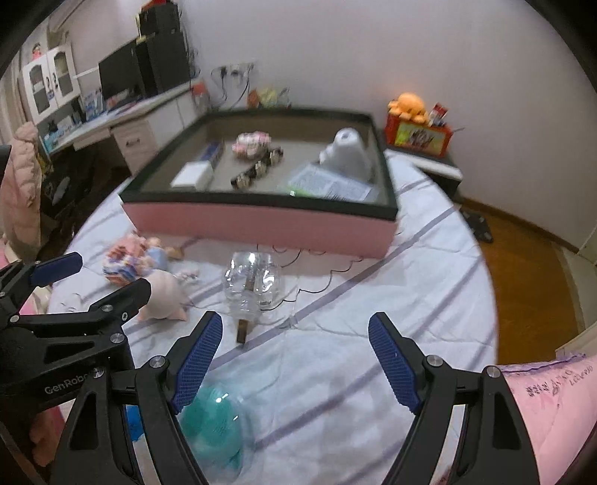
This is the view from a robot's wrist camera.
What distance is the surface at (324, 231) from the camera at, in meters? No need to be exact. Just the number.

0.19

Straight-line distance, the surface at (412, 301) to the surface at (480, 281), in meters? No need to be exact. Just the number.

0.09

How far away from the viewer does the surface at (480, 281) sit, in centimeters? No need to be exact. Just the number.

18

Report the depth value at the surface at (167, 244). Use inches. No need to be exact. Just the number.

9

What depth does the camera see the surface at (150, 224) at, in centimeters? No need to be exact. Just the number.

22

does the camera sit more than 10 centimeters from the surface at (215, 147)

Yes.

